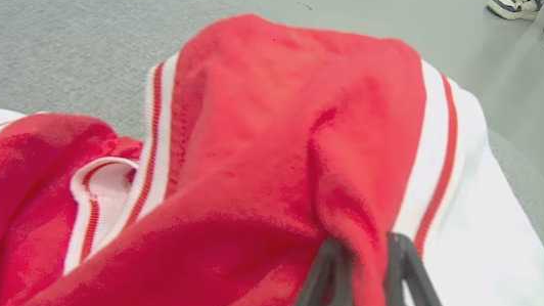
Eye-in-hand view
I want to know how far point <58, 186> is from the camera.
212 millimetres
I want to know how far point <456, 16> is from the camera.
1781 millimetres
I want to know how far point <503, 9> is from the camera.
1877 millimetres
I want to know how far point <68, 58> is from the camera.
303 millimetres
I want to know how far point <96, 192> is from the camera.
210 millimetres
